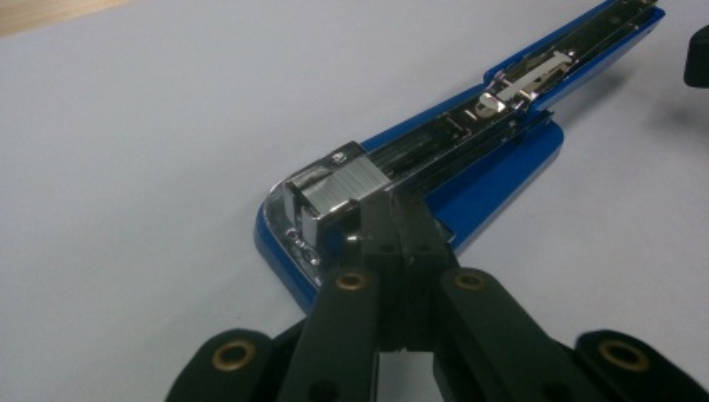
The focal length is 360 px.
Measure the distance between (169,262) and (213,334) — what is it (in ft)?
0.101

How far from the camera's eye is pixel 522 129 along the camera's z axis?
0.143 meters

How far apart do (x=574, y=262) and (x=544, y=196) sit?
30 mm

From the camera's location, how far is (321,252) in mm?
95

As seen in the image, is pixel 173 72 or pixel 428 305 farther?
pixel 173 72

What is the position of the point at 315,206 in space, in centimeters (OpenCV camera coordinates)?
(-1.1, 0.1, 9.7)

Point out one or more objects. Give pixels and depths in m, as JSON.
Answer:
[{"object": "stapler", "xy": [502, 158], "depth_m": 0.145}]

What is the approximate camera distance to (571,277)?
0.425 ft

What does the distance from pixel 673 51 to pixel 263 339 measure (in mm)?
289

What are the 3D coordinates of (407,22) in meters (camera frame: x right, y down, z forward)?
(0.032, -0.109, 0.221)

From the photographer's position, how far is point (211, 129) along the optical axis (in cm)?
16.0

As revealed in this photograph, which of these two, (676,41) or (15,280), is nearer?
(15,280)

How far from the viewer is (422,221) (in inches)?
3.29

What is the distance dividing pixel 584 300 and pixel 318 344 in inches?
4.36

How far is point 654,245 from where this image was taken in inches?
5.50

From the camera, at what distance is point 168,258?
0.124 metres

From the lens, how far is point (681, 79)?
0.205 meters

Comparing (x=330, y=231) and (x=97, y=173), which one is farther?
(x=97, y=173)
